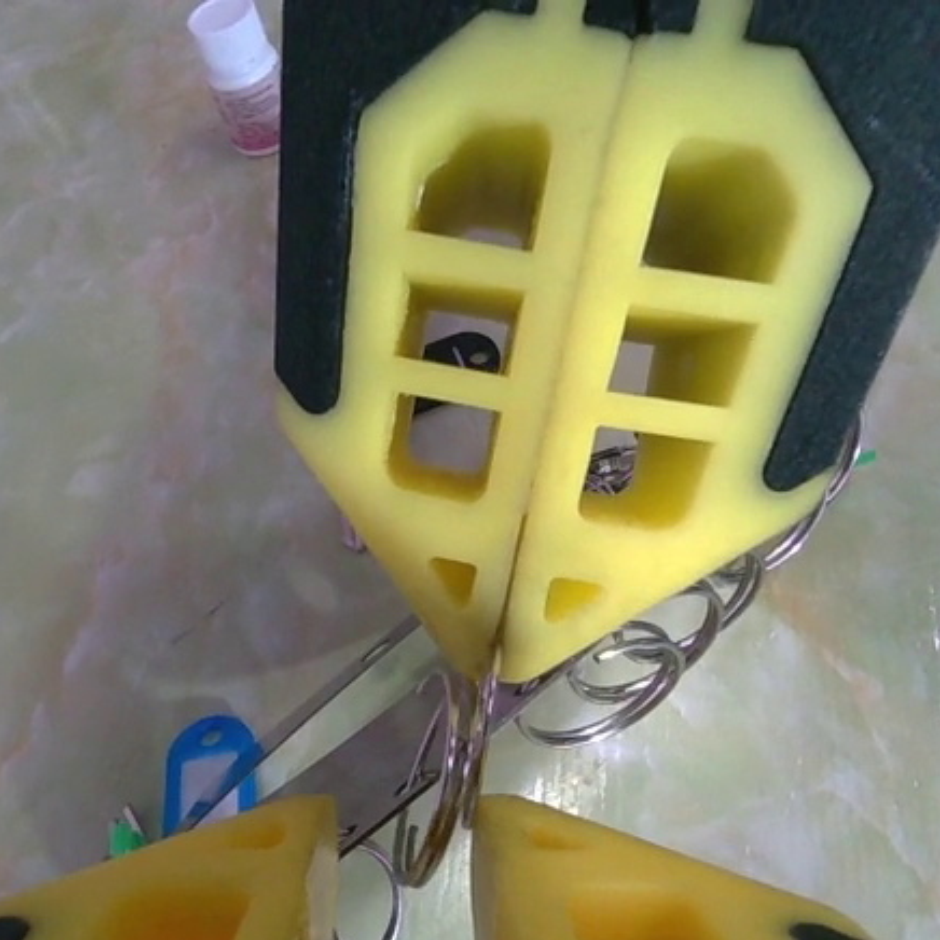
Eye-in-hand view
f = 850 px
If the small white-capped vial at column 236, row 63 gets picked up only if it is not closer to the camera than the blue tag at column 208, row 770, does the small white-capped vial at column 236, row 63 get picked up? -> Yes
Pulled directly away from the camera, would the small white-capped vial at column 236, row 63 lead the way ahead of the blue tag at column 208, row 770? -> Yes
